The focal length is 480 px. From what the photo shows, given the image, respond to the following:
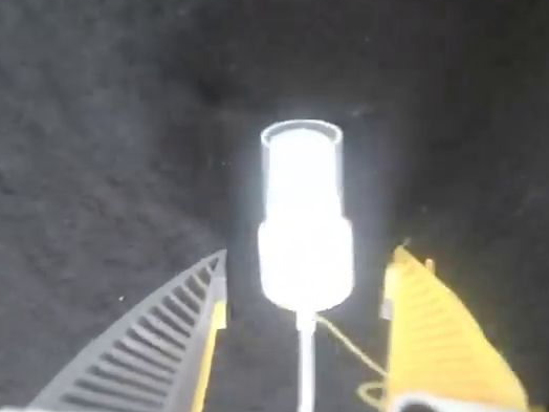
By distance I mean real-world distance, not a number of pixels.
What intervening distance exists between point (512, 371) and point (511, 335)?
0.02 m

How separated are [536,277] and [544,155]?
0.04 m

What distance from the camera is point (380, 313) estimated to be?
14.1 centimetres

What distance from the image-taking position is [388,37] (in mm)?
95

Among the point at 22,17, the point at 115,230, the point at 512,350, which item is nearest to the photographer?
the point at 22,17

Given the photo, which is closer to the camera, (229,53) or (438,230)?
(229,53)

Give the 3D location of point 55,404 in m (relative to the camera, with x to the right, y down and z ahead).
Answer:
(-0.035, 0.032, 0.078)

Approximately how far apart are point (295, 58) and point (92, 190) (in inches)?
2.11

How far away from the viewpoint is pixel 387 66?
9.9 cm

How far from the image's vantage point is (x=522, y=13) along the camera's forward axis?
0.10 m

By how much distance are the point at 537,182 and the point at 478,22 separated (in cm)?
4.7

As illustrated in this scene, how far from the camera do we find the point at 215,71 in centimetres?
9.6

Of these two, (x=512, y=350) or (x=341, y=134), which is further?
(x=512, y=350)

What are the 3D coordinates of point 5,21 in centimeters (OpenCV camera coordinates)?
(-4.9, -3.3, 8.6)

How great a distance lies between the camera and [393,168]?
0.11m

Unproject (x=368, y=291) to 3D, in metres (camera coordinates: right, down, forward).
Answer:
(0.027, 0.024, 0.136)

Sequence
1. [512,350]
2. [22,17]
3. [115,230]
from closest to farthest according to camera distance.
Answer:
[22,17]
[115,230]
[512,350]

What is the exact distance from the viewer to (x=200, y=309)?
105 mm

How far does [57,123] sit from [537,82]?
0.10 meters

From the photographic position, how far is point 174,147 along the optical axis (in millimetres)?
104

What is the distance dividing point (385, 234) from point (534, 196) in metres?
0.04

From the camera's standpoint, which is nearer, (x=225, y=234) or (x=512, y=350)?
(x=225, y=234)

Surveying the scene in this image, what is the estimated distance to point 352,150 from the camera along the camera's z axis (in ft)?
0.36
